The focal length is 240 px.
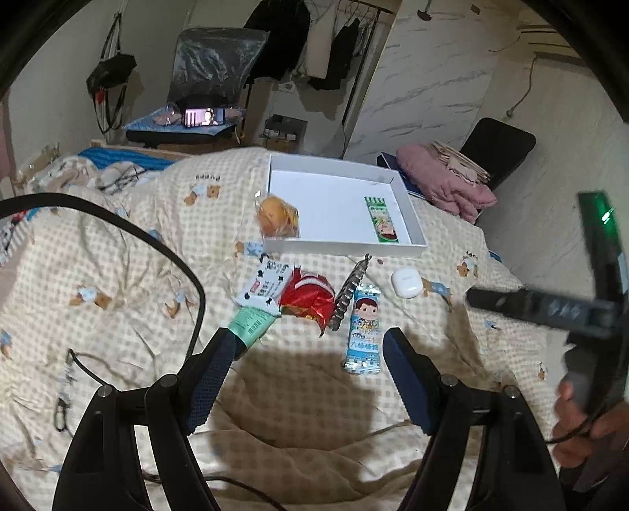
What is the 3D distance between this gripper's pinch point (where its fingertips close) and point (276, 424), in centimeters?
14.2

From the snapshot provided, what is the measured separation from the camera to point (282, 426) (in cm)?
20.0

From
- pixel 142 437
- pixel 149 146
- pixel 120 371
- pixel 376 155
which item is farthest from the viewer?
pixel 376 155

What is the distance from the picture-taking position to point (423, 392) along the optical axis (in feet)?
0.23

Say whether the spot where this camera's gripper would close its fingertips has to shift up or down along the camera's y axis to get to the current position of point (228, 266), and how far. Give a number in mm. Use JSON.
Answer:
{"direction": "up", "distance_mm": 37}

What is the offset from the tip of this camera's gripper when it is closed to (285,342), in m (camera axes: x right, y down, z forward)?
(-0.027, 0.057, 0.153)

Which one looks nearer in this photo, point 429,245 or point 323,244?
point 323,244

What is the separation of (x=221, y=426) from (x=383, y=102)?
1481 mm

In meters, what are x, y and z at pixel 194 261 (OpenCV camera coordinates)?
(-0.186, -0.010, 0.367)

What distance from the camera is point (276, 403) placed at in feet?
0.73

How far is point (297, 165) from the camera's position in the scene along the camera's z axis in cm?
43.6

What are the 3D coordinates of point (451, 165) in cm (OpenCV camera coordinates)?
(52.8, -37.8, 71.8)

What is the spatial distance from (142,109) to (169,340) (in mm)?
1903

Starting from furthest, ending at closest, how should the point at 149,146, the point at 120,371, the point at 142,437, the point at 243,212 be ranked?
the point at 149,146, the point at 243,212, the point at 120,371, the point at 142,437

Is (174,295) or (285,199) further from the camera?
(285,199)

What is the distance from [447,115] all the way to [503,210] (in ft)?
2.29

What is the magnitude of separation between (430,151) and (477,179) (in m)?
0.23

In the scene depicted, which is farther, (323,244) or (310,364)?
(323,244)

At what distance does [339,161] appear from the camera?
0.43 metres

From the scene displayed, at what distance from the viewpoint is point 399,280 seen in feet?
1.16

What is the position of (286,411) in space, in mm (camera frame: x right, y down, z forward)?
(-22, 147, 216)

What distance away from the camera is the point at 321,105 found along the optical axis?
1.53 meters

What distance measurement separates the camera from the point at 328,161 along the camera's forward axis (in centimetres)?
43.5

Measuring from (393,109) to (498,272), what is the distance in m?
1.08

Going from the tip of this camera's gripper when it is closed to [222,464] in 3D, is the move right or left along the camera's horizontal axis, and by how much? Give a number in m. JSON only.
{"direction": "left", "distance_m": 0.067}

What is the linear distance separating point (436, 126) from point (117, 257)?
1561mm

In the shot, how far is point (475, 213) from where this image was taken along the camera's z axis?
75.2 cm
